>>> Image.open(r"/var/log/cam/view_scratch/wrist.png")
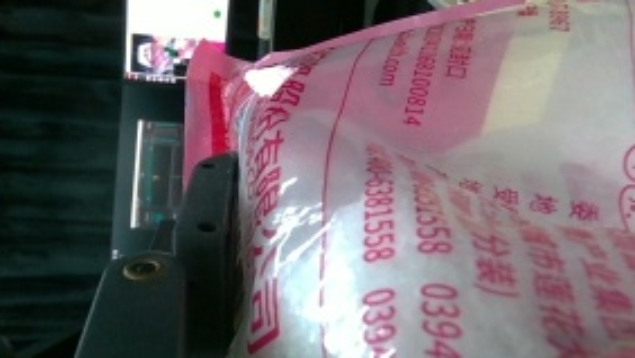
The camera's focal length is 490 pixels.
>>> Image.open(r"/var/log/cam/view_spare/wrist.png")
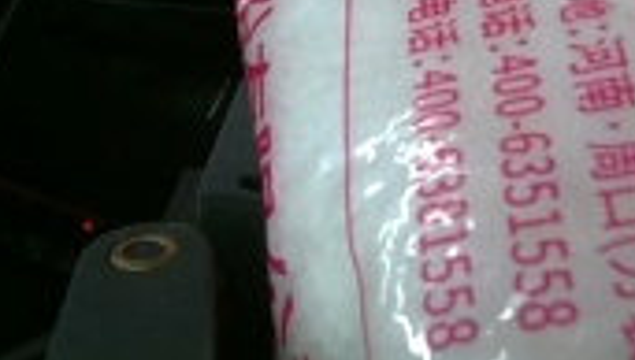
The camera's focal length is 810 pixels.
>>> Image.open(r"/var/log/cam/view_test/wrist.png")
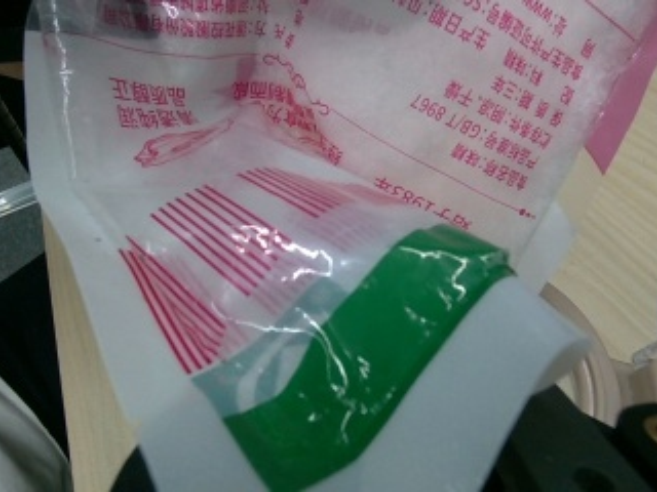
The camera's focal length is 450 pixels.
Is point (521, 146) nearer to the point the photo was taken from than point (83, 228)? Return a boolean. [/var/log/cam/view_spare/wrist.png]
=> True
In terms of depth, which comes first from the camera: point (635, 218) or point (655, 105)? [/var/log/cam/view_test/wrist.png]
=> point (635, 218)
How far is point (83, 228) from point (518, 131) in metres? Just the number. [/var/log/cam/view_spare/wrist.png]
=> 1.95
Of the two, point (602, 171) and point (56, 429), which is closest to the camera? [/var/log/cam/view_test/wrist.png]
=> point (602, 171)
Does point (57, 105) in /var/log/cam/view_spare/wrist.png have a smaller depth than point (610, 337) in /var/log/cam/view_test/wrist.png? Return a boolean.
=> False
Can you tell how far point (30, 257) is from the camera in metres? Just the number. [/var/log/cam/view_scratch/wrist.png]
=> 2.09
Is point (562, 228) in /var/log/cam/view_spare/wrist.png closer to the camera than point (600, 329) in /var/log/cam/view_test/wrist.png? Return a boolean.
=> True
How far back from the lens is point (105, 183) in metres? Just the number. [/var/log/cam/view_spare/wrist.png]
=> 1.88
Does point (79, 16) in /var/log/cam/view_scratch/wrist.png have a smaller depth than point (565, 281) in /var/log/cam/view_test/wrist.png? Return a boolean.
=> False
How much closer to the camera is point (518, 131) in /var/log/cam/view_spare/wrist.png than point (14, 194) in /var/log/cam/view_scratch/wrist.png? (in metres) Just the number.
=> 2.01
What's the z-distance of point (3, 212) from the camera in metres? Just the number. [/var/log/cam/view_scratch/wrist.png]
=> 2.07
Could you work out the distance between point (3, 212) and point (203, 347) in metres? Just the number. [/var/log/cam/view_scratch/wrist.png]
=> 2.44
